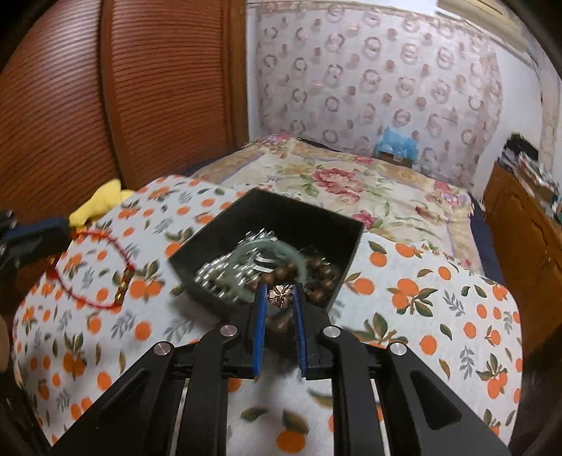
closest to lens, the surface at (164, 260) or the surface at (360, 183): surface at (164, 260)
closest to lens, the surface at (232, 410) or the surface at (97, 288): surface at (232, 410)
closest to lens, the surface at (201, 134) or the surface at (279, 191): surface at (279, 191)
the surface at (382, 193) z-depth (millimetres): 917
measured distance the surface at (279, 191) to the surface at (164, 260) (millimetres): 689
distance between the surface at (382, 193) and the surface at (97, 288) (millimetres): 1047
